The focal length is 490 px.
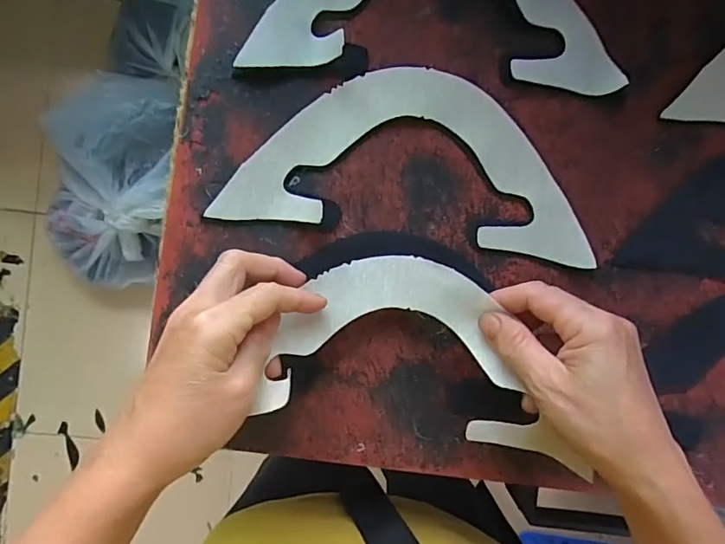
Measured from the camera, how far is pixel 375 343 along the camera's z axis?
34.7cm

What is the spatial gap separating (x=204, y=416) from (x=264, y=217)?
14.3cm

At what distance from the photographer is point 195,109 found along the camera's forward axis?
336 mm

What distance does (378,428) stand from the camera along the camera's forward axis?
13.67 inches

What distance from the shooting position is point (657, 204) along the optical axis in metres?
0.35

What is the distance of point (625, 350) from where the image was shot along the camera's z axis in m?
0.26

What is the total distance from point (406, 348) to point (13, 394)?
1136mm

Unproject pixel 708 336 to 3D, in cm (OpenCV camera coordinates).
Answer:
(25.2, 4.7, 36.0)

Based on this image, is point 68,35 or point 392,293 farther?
point 68,35

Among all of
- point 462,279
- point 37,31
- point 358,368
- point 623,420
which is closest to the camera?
point 623,420

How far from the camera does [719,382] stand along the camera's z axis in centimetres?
36.1

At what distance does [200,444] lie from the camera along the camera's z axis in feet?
0.81

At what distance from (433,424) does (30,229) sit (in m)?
1.12

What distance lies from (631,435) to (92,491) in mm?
264

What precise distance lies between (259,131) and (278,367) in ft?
0.52

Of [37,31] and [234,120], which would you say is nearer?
[234,120]

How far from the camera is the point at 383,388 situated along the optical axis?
34.8 centimetres

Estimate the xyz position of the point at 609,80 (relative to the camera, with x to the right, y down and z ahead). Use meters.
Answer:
(0.167, -0.129, 0.334)

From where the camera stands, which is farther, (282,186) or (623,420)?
(282,186)

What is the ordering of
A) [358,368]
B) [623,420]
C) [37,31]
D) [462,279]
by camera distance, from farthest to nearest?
[37,31]
[358,368]
[462,279]
[623,420]

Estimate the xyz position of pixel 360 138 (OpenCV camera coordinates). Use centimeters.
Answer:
(-0.1, -9.2, 34.0)

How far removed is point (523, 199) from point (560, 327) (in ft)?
0.35

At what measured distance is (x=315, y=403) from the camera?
13.57 inches
